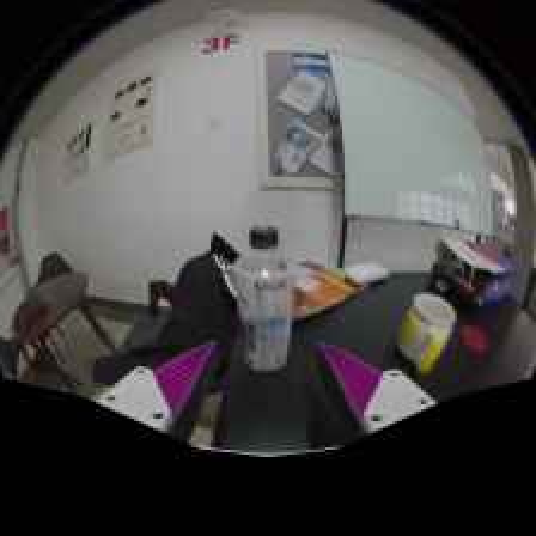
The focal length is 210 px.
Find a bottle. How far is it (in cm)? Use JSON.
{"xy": [264, 281], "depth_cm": 20.5}
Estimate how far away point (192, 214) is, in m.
1.26
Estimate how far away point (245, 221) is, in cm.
126.3
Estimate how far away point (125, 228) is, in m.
1.32
